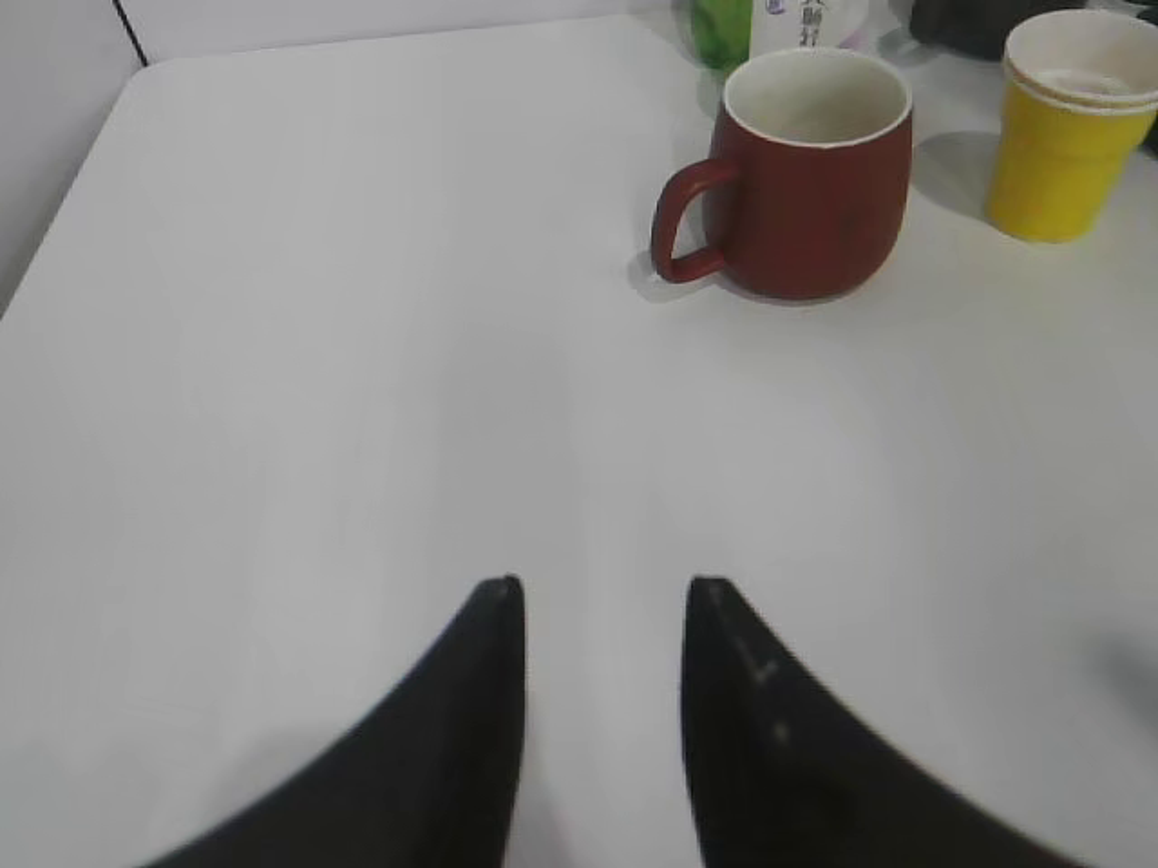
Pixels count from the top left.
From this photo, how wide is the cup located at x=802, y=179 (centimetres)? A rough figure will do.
I'd estimate 8 cm.
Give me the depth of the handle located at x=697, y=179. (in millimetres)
It's about 360 mm away.
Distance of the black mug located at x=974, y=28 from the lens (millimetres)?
I'd estimate 501 mm.
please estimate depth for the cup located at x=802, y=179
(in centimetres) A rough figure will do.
Somewhere near 35 cm.
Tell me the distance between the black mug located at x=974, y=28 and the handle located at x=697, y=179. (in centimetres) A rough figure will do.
Best guess: 25 cm.
